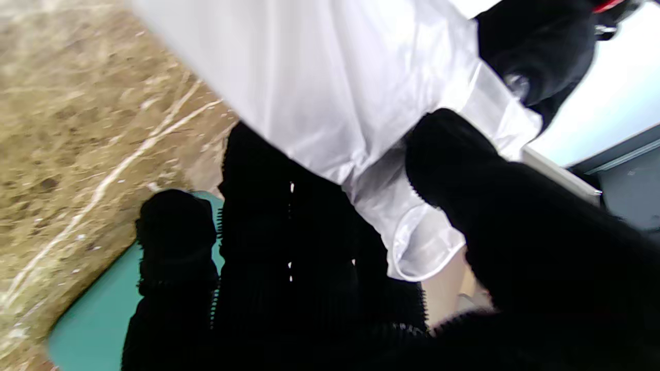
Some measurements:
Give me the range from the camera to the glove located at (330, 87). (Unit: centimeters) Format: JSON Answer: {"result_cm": 8.6}
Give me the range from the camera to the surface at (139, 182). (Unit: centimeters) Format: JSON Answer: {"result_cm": 25.5}
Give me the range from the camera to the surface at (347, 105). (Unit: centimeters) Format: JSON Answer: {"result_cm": 8.9}
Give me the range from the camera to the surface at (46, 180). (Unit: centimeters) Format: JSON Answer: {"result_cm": 16.9}
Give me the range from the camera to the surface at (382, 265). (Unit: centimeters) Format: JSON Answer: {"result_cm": 10.2}
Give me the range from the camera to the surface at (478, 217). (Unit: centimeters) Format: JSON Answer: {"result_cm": 6.2}
